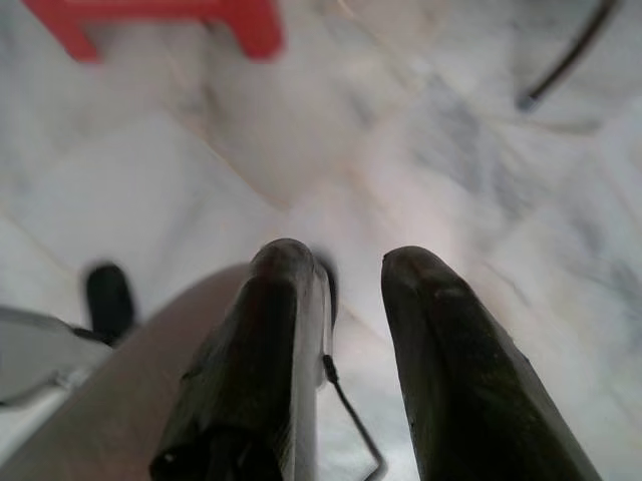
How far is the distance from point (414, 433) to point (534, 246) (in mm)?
664

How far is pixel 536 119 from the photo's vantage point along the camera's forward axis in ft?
2.130

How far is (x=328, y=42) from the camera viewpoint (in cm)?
64.4

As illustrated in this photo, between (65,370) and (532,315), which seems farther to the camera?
(532,315)

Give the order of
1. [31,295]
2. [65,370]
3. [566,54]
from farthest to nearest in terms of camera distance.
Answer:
[31,295] → [566,54] → [65,370]

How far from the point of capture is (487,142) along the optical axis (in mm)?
648

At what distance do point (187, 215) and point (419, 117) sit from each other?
40.1 centimetres

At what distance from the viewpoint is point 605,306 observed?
2.140 feet

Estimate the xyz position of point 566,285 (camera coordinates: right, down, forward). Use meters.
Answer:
(0.401, 0.079, 0.652)

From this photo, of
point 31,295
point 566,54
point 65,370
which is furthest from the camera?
point 31,295

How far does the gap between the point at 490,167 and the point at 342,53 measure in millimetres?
299

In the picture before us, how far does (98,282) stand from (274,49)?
45.2 centimetres

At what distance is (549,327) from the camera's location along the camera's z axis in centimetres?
65.1

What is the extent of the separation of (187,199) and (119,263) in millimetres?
144

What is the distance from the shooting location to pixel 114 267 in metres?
0.636

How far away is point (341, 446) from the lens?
0.638 meters

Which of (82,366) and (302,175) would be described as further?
(302,175)

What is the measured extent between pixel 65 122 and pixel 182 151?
0.190 metres

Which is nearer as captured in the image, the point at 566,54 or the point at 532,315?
the point at 566,54

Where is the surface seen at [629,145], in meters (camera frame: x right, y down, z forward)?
(0.505, -0.147, 0.652)

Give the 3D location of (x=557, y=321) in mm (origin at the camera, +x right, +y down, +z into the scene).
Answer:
(386, 137, 651)

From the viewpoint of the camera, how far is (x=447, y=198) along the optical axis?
2.126 ft

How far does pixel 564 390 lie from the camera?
0.650 meters
